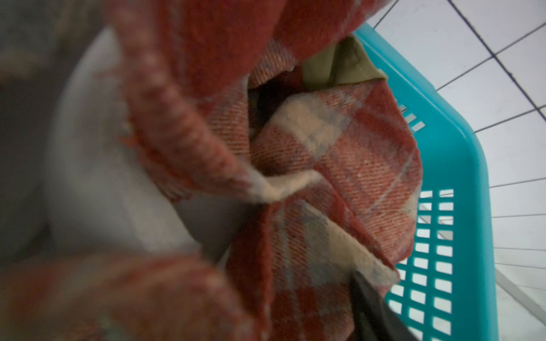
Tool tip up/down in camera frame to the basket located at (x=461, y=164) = up
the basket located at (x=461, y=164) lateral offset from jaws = 14.1 centimeters to the right
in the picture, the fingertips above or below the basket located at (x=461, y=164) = below
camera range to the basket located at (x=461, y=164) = 14.9 centimeters
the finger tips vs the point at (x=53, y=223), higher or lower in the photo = lower
